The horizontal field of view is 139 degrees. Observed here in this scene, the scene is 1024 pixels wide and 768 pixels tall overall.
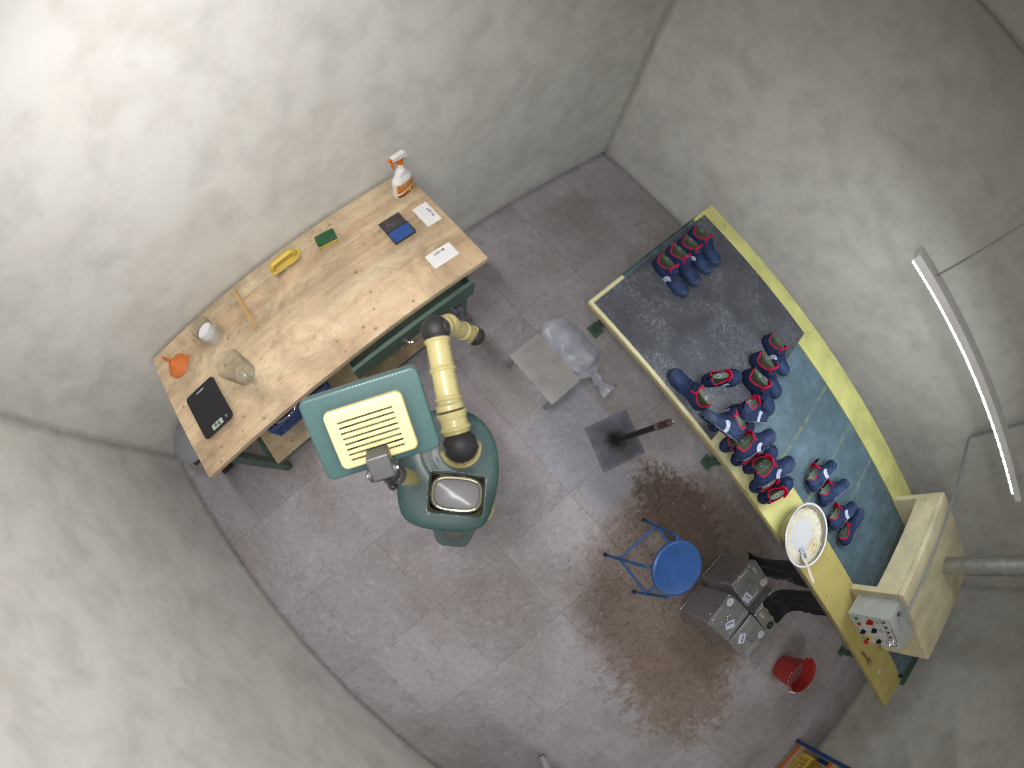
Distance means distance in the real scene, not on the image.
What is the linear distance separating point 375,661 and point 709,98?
4.079 metres

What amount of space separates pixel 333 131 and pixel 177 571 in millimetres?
2095

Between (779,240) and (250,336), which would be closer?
(250,336)

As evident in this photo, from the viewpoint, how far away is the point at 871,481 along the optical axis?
1.960 meters

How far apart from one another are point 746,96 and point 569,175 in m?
1.531

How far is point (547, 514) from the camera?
2.397m

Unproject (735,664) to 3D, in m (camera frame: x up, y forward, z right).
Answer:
(-2.031, 2.272, 1.619)

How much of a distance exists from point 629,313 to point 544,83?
4.447ft

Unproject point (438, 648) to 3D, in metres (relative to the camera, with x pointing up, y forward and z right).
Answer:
(-1.554, 2.112, -0.432)

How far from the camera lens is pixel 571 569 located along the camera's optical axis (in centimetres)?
233.2

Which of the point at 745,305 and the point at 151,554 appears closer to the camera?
the point at 151,554

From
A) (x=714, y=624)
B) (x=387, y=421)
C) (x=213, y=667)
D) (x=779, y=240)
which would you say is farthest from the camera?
(x=779, y=240)

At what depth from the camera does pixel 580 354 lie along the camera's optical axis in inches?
99.00

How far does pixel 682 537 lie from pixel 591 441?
900 millimetres

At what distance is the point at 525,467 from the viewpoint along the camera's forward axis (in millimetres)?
2450

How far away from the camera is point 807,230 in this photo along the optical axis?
216.6 cm

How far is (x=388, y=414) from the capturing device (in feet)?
2.655

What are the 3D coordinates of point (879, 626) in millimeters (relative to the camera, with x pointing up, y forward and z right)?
(-1368, 1438, 2073)

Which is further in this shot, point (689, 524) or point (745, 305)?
point (689, 524)

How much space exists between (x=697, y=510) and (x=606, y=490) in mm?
678

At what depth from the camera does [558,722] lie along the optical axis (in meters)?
2.061

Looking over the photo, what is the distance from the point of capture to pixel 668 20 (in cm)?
183.2

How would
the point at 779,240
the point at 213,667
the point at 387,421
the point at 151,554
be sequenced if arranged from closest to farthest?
1. the point at 387,421
2. the point at 213,667
3. the point at 151,554
4. the point at 779,240
